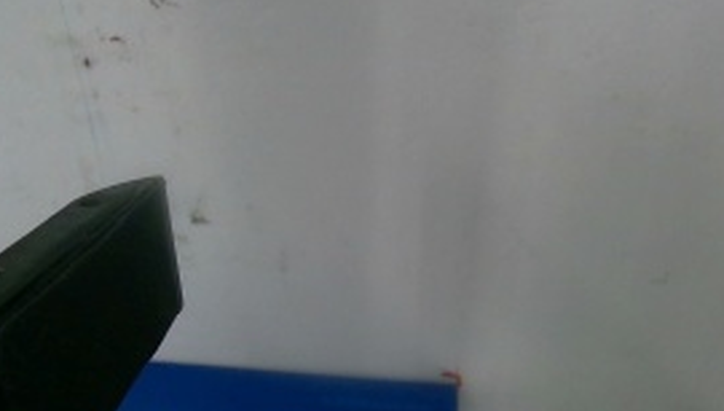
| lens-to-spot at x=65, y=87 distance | 24.1 cm |
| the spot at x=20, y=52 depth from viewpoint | 23.8 cm |
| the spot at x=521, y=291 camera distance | 24.8 cm |
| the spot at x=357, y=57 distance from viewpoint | 21.6 cm |
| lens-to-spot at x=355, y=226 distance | 24.7 cm |
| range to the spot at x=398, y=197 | 23.8 cm |
